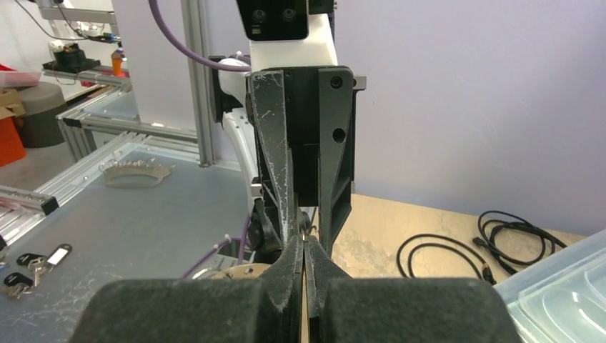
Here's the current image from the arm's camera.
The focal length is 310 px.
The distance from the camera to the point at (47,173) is 194.7 cm.
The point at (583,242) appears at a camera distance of 37.6 cm.
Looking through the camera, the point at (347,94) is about 18.7 cm away.
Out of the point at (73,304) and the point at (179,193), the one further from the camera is the point at (179,193).
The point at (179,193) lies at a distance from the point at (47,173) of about 185.6 cm.
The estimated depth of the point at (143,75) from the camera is 89.4 cm.
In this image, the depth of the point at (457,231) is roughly 67.6 cm.
